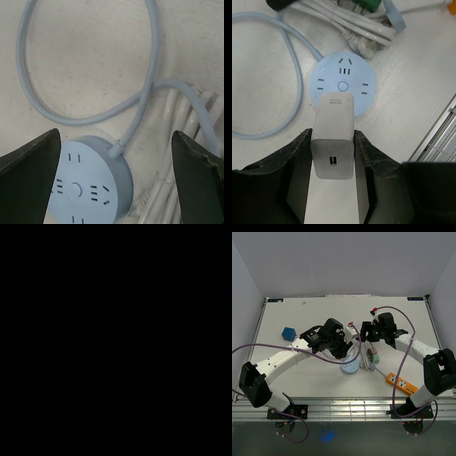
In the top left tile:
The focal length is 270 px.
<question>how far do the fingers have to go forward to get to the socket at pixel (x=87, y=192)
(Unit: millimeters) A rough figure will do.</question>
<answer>19 mm</answer>
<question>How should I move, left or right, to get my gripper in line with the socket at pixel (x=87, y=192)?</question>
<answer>left</answer>
